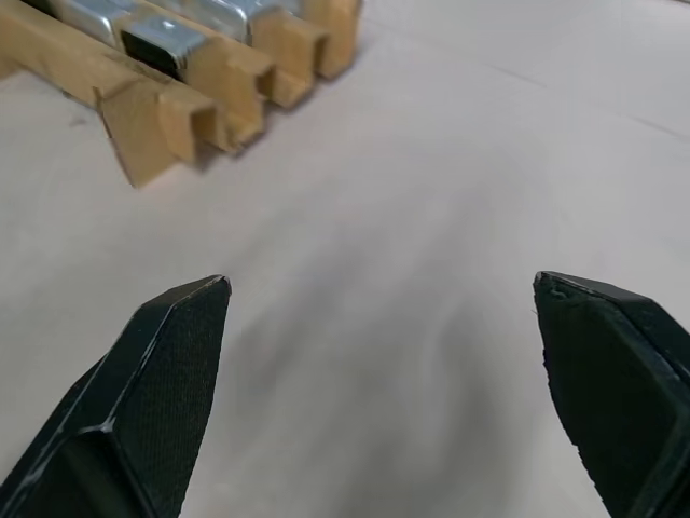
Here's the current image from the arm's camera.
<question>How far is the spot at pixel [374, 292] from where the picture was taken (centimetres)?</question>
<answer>17.6 cm.</answer>
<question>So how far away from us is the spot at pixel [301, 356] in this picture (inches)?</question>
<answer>6.1 in.</answer>
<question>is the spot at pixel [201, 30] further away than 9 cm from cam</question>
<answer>Yes.</answer>
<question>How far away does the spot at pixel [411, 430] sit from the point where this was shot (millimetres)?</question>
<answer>142 mm.</answer>
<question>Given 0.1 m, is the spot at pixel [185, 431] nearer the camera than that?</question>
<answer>Yes.</answer>
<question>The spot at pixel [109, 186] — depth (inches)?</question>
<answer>8.0 in.</answer>
